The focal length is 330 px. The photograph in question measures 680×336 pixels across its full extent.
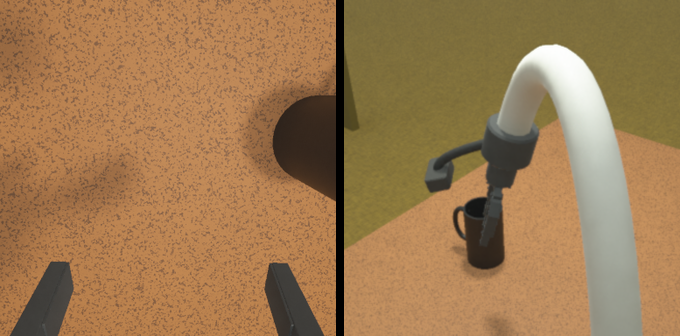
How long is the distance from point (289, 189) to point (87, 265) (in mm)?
184

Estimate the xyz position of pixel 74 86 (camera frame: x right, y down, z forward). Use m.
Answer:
(-0.070, -0.061, 0.250)

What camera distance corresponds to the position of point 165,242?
28.3 centimetres

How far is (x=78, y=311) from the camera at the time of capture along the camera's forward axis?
11.49 inches

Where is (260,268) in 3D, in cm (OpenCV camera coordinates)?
(8.3, 9.1, 29.6)

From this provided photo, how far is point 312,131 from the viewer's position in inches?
8.28

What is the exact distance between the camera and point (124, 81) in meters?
0.252

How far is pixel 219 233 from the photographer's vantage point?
0.285m

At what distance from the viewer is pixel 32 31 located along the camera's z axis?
0.786 ft

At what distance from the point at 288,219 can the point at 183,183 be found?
98 mm

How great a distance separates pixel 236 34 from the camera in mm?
250

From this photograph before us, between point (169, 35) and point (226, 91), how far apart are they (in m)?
0.060

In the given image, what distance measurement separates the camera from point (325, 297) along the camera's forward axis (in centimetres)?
30.8

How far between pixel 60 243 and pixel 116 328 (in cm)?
9.4

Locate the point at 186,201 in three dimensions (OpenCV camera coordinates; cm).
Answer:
(1.6, 2.8, 27.7)

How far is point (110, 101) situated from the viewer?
254 millimetres

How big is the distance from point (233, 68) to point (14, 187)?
0.194 m
